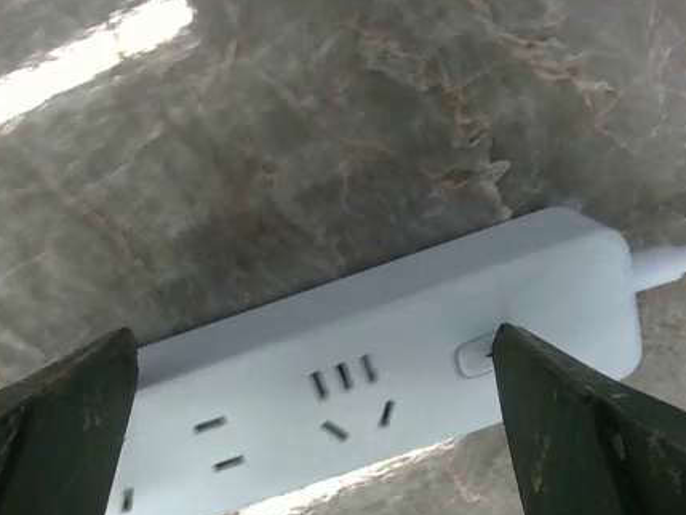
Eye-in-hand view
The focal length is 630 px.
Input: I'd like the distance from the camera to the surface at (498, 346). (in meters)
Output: Somewhere near 0.148m.
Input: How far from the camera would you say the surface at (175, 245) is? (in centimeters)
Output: Depth: 16.2cm.
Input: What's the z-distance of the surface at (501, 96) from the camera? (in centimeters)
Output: Approximately 16.1cm.
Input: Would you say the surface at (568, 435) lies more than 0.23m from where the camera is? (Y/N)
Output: N
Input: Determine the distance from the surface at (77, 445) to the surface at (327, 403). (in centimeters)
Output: About 6.1cm, straight-line.
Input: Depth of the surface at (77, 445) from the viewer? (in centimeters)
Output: About 11.0cm from the camera.
